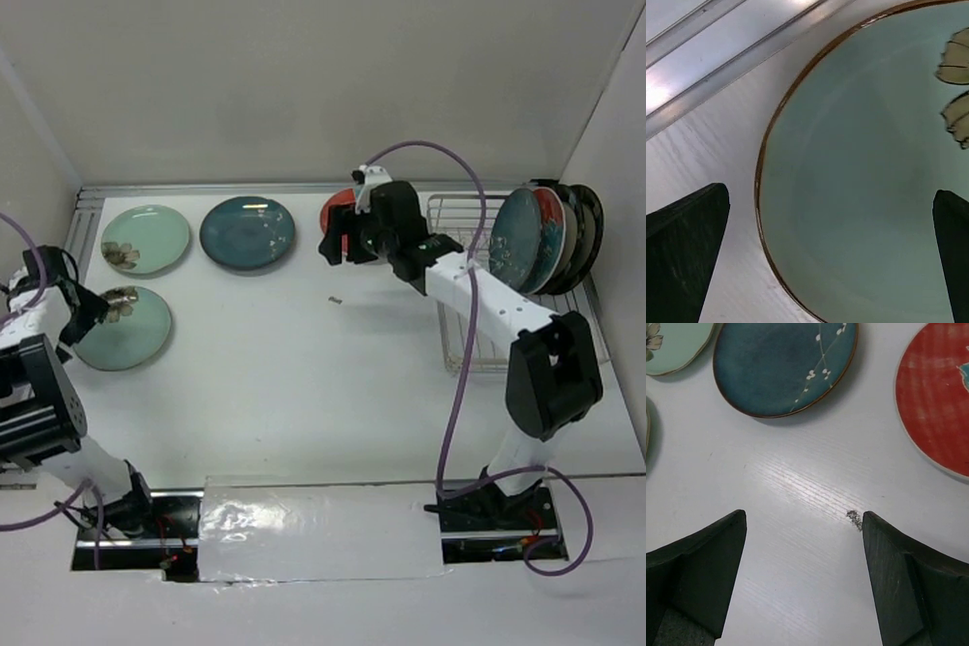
1. Is the metal rail at pixel <680, 44> further left than the gripper is? Return a boolean.
true
2. What is the depth value of the metal rail at pixel <680, 44>? Use a full sentence.
From the lens, the metal rail at pixel <680, 44> is about 0.177 m away.
